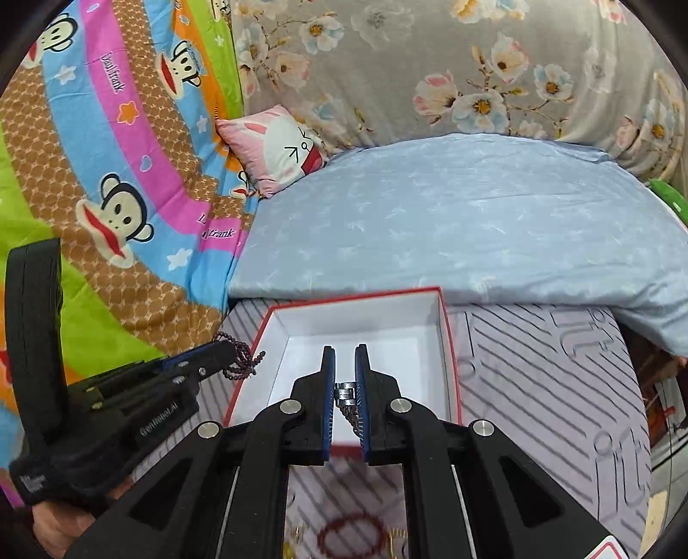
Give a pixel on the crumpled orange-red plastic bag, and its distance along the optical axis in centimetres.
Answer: There isn't a crumpled orange-red plastic bag in this view.
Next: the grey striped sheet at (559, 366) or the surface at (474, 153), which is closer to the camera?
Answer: the grey striped sheet at (559, 366)
